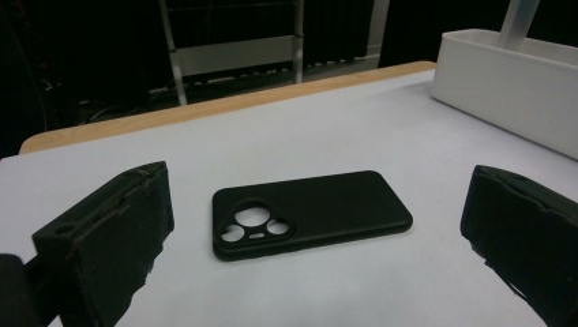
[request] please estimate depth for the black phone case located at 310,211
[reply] Looks like 248 mm.
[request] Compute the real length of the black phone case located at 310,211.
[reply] 161 mm end to end.
